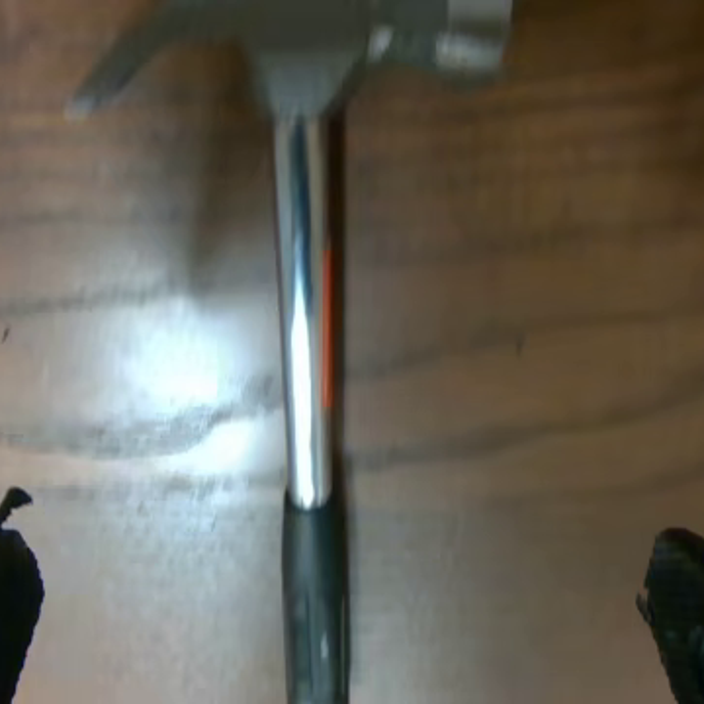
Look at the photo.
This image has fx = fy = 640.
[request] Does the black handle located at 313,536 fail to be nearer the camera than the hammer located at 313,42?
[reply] Yes
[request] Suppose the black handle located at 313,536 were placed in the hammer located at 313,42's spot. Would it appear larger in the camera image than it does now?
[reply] Yes
